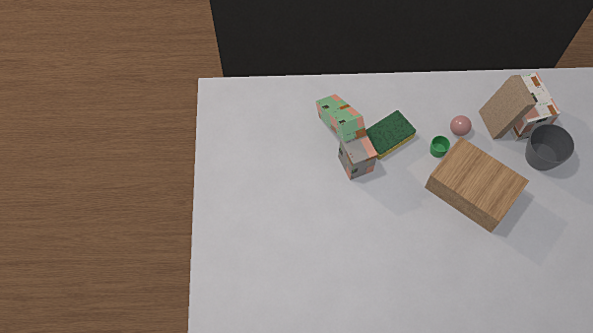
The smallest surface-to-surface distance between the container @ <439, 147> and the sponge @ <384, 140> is 0.034m.
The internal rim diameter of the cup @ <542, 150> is 0.077m.
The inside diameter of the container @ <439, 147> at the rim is 0.032m.
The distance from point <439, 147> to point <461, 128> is 0.053m.
